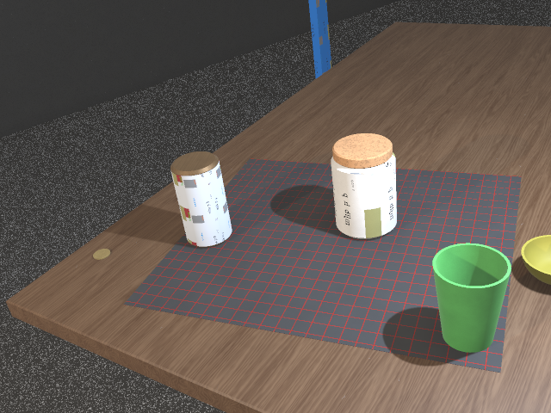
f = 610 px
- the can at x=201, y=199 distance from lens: 0.81 m.
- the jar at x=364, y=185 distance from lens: 0.78 m.
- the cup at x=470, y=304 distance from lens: 0.59 m.
